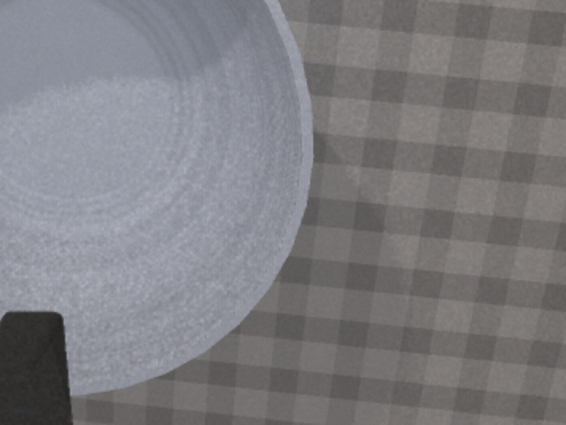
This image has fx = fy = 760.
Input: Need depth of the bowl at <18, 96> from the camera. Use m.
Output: around 0.248 m
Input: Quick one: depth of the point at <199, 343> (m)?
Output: around 0.230 m
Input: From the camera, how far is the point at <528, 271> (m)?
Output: around 0.272 m
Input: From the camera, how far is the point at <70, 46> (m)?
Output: around 0.241 m
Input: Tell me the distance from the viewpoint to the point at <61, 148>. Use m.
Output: around 0.255 m
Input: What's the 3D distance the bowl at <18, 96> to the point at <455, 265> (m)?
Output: around 0.162 m
